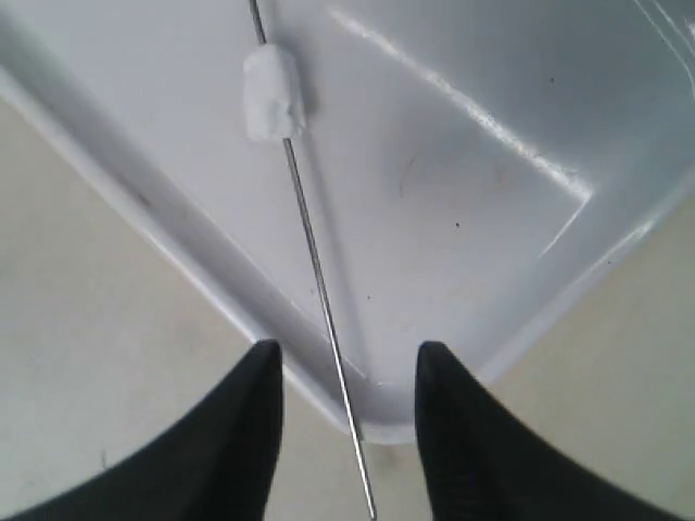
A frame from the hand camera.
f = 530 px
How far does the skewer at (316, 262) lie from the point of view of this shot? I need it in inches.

7.3

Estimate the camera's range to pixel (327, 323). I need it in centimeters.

18.8

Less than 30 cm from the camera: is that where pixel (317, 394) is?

Yes.

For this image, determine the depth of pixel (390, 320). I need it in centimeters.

19.0

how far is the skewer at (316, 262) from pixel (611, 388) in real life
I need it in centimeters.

12.0

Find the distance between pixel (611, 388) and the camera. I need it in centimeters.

20.0

